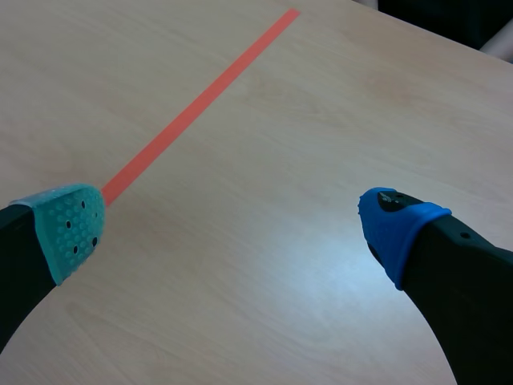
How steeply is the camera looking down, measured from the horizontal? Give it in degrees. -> 60
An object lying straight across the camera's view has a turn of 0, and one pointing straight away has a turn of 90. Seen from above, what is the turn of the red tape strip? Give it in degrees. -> 59
